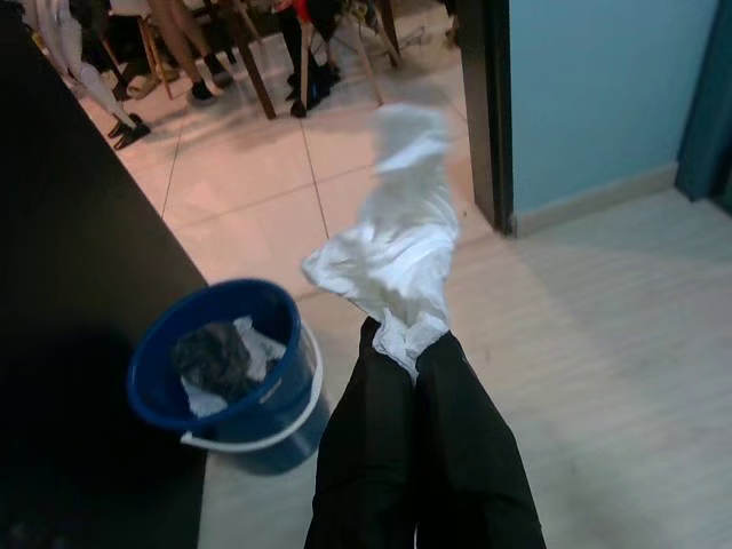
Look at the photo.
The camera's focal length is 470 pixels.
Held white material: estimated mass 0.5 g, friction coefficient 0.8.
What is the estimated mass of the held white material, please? 0.5 g
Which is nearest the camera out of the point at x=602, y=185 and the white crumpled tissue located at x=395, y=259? the white crumpled tissue located at x=395, y=259
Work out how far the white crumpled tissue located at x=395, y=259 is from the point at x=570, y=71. 93 cm
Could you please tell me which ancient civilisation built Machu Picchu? The Inca
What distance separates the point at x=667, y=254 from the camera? 96 cm
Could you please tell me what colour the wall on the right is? The wall on the right is light blue.
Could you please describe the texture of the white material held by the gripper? It looks crumpled and wrinkled.
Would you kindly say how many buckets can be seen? There is one bucket.
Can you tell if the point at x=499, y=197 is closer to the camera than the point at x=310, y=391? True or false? false
